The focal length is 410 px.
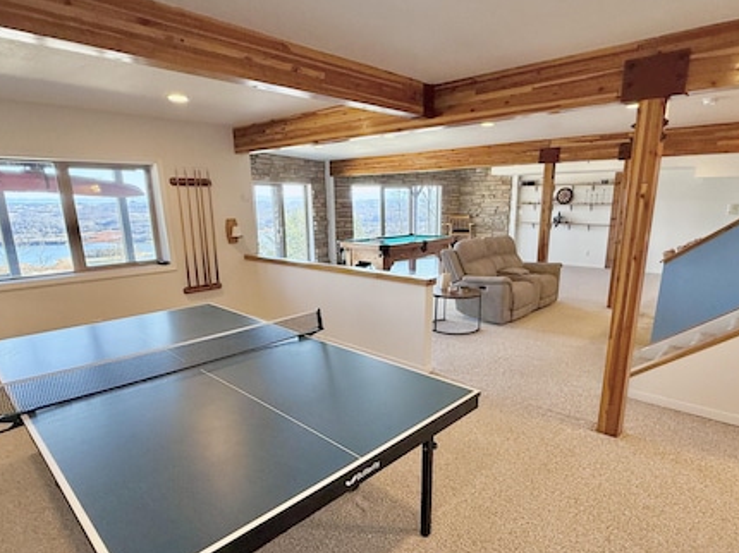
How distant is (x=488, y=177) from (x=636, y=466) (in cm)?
993

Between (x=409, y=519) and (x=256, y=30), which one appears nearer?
(x=409, y=519)

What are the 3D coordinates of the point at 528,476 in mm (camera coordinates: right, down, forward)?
(981, 1240, 2396)

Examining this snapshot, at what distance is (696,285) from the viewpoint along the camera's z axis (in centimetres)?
435

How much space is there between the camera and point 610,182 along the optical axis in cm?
967

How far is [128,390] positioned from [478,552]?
1841mm

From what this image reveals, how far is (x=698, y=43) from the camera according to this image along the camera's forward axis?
242 cm

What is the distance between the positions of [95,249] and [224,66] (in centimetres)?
320

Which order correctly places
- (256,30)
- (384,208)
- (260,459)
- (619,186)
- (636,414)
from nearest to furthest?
(260,459) → (256,30) → (636,414) → (619,186) → (384,208)

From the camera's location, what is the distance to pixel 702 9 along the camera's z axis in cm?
219

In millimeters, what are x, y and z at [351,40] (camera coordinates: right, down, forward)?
(-97, -1400, 2659)

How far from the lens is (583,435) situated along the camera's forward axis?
2.84 m

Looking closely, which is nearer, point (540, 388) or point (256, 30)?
point (256, 30)

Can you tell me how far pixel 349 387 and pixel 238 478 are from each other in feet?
2.36

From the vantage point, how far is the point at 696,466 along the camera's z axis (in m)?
2.44

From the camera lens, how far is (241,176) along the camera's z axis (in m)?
5.64

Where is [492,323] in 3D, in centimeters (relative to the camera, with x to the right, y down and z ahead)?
(174, 70, 569)

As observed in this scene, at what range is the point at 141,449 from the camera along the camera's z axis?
1.48 metres

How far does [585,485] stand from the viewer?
231 centimetres

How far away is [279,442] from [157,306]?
13.5 ft

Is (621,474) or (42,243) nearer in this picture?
(621,474)

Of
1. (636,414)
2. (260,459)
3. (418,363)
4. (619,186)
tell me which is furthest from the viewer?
(619,186)

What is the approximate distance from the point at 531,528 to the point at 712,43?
112 inches
